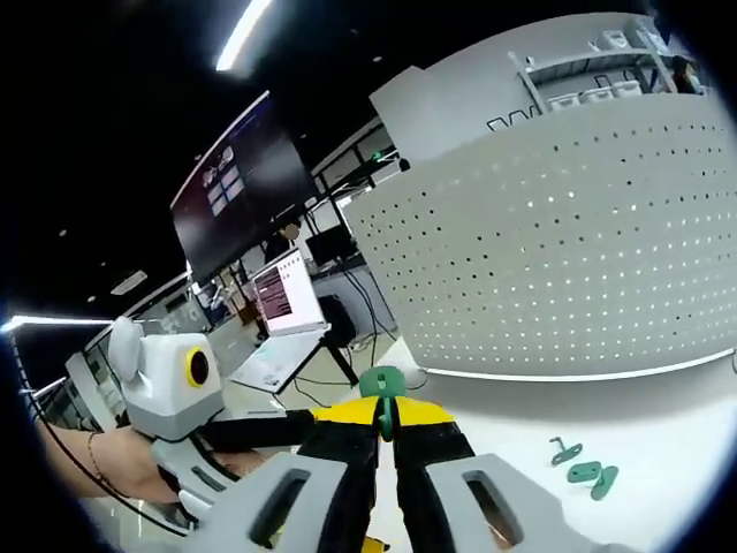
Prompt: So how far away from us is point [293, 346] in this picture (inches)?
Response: Roughly 26.5 inches.

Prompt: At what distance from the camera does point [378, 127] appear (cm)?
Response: Roughly 330.1 centimetres.

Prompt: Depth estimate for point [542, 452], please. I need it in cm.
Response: Roughly 21.0 centimetres.

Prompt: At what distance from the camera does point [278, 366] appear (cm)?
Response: Roughly 58.8 centimetres.

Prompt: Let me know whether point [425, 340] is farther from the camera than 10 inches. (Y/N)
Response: Y.

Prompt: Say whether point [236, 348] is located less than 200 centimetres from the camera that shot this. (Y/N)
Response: N.

